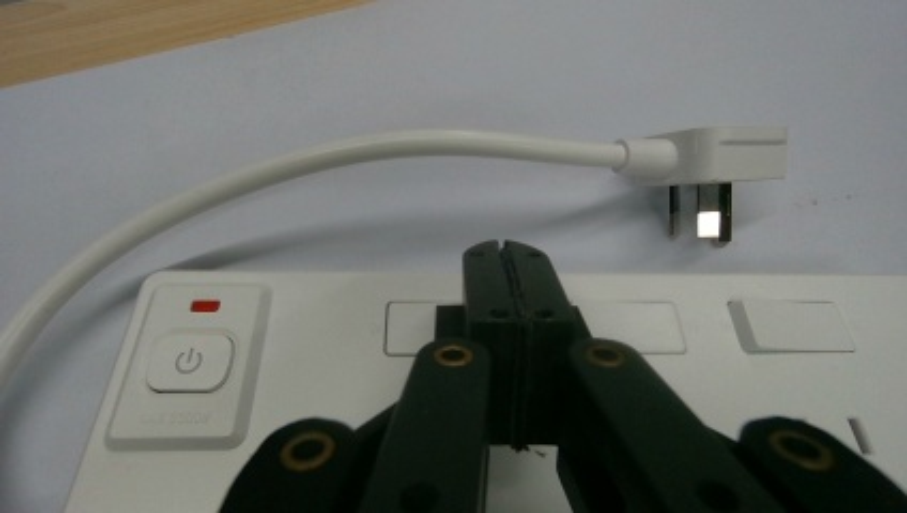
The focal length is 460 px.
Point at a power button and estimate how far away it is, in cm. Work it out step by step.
Pixel: (191, 364)
Opposite edges: (150, 362), (229, 362)
Size in pixels = 229 - 150 = 79 px
Physical size ~ 1.8 cm
Depth = focal length * physical size / size in pixels = 460 * 1.8 / 79 = 10.5 cm
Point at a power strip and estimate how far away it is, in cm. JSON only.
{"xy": [259, 351], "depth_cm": 10.8}
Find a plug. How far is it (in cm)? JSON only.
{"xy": [709, 157], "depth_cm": 13.3}
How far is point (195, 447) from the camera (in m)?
0.097
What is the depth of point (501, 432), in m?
0.079
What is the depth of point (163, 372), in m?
0.102
